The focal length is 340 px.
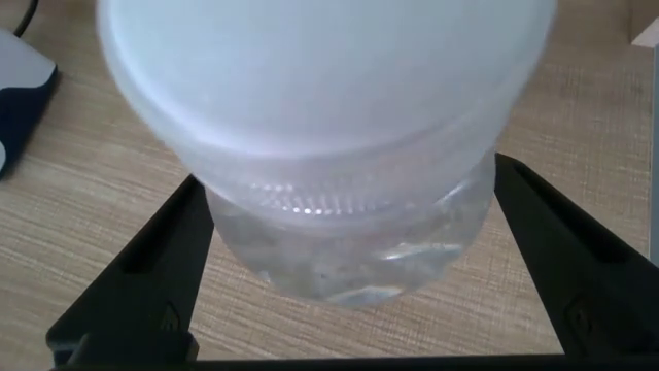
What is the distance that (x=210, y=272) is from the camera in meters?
0.215

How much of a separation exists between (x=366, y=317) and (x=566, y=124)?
0.610 ft

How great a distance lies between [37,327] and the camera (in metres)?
0.216

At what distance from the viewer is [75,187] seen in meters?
0.248

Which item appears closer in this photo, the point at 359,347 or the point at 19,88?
the point at 359,347

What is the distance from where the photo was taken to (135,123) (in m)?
0.261

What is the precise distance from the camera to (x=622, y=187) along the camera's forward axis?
0.211m

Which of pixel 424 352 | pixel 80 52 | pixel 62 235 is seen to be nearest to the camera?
pixel 424 352

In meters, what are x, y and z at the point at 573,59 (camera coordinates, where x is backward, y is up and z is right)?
(-0.240, 0.091, 0.176)

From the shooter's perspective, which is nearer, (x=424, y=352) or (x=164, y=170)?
(x=424, y=352)

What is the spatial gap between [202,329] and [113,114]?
0.602 ft

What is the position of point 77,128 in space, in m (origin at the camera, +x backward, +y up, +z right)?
(-0.265, 0.046, -0.200)

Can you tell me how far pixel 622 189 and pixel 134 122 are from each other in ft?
1.133

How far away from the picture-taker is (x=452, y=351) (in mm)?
188

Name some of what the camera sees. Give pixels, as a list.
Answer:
- bottle (320,123)

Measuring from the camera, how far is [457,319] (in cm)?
19.4

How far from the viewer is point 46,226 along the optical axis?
23.9 centimetres

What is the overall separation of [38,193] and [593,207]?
38.5cm
